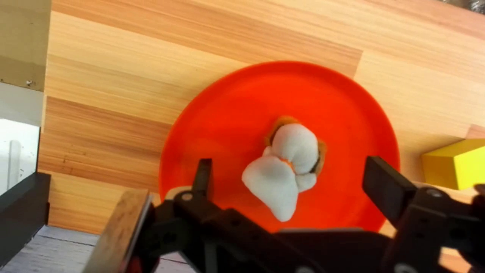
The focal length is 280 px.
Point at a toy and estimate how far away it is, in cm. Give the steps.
Location: (270, 184)
Edges: (261, 201), (315, 136)
Size in the image = √((315 − 261)² + (201 − 136)²) = 85 px
True size ≈ 5.9 cm
Depth = focal length × true size / size in the image = 280 × 5.9 / 85 = 19.4 cm
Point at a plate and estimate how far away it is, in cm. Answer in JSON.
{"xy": [219, 117], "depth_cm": 21.6}
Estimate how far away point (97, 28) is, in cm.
19.7
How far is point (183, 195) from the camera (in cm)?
11.3
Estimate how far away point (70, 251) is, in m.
0.220
